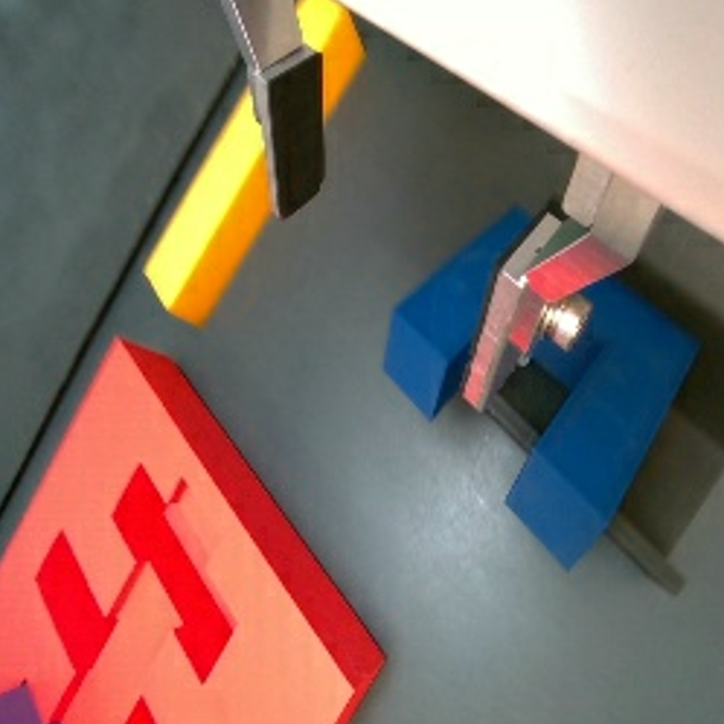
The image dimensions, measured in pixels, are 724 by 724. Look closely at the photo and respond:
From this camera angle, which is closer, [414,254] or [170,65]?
[414,254]

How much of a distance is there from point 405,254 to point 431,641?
0.580ft

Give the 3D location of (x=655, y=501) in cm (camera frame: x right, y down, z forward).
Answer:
(14.4, 5.1, 22.4)

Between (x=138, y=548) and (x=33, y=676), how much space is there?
0.096 m

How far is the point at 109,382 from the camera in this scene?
0.995 feet

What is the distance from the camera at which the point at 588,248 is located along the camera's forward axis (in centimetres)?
10.1

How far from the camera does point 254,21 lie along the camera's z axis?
4.70 inches

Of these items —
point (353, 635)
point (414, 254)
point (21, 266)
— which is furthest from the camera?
point (21, 266)

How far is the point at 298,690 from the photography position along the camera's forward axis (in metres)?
0.223

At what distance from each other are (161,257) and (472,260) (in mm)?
228

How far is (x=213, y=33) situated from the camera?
0.363 meters

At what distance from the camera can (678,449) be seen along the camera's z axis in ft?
0.735

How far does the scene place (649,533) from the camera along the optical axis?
223mm

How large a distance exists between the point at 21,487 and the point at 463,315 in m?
0.415

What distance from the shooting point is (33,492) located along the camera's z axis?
1.285ft

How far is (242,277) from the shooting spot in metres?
0.344

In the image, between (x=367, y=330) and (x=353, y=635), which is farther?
(x=367, y=330)

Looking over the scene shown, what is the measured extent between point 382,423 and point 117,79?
0.947 feet

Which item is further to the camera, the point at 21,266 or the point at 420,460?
the point at 21,266

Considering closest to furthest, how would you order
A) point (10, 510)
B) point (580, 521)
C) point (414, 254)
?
point (580, 521) < point (414, 254) < point (10, 510)

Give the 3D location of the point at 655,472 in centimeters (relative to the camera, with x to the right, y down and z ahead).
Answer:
(14.5, 4.1, 22.6)

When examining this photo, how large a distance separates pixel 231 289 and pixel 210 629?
18.0 cm

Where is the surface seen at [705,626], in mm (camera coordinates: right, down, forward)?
(161, 93, 215)
